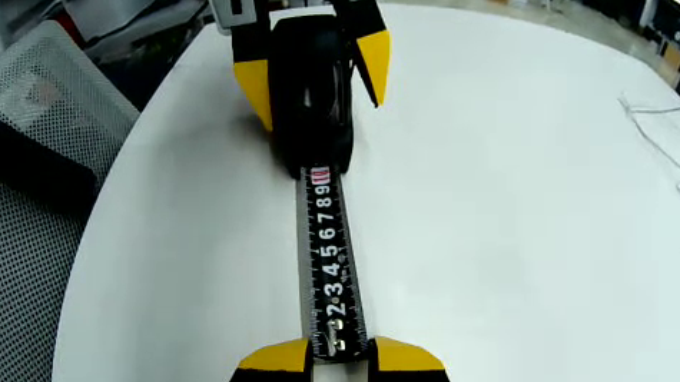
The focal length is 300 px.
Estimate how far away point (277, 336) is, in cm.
12.9
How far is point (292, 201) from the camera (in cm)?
18.0
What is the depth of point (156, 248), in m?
0.158
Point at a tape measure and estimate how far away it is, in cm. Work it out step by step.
Pixel: (327, 253)
Edge pixels: (301, 269), (352, 261)
Size in the image = √((352 − 301)² + (269 − 261)²) = 52 px
True size ≈ 2.4 cm
Depth = focal length × true size / size in the image = 300 × 2.4 / 52 = 13.8 cm
